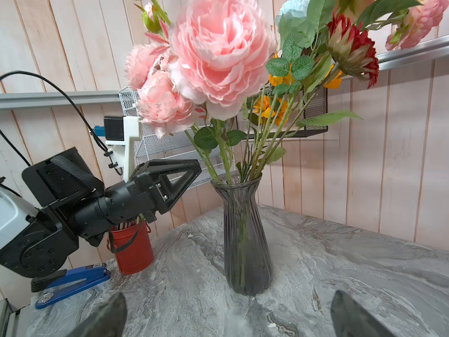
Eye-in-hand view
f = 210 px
<question>What's the along-axis gap between the gripper tips and the smoky ribbed vase located at x=247, y=261? Roughly is fine.</question>
<answer>about 9in</answer>
<question>how far left or right do the fingers have to go to be in line with the smoky ribbed vase located at x=247, y=261
Roughly is fine.</question>
<answer>1in to the right</answer>
